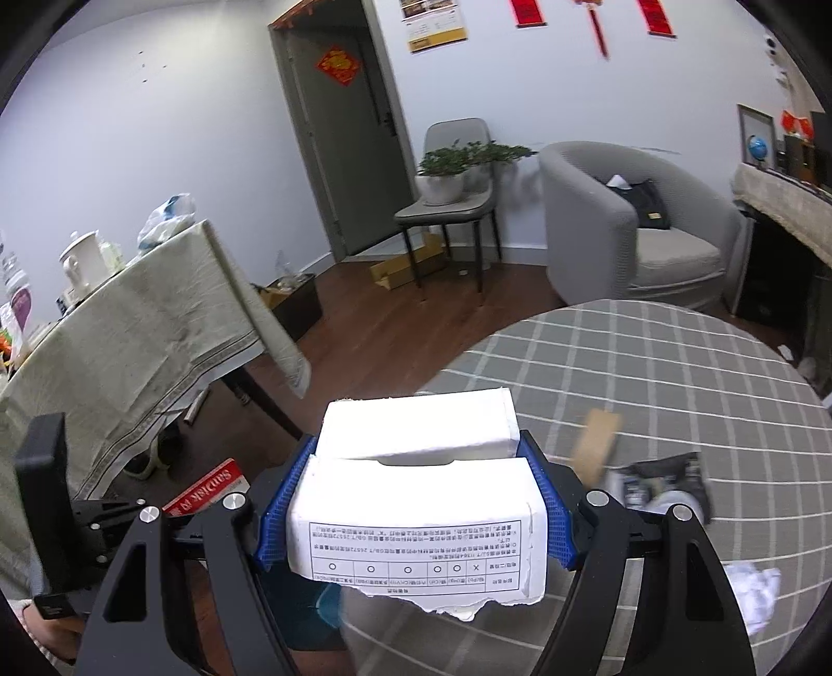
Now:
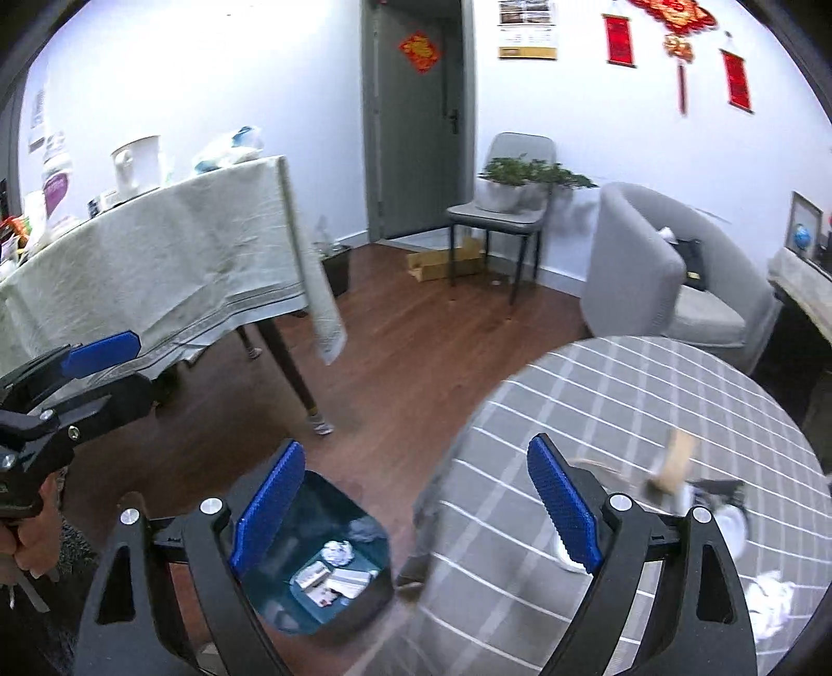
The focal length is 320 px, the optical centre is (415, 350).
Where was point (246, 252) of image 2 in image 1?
[197, 317]
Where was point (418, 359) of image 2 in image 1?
[399, 367]
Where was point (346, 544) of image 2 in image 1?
hidden
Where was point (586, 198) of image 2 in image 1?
[531, 167]
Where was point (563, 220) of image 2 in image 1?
[514, 194]
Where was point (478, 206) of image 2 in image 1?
[425, 203]
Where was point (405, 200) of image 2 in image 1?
[360, 213]
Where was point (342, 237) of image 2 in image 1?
[306, 266]
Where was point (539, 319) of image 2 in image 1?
[511, 298]
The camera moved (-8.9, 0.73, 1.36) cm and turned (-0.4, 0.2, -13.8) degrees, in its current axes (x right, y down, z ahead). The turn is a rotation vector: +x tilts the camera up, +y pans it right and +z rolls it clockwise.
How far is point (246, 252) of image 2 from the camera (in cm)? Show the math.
Match in image 1: (197, 317)
Lens distortion: too large to triangulate
Estimated depth ≈ 46.9 cm
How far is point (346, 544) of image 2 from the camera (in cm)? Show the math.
Match in image 1: hidden, so can't triangulate
Estimated depth ≈ 58.0 cm
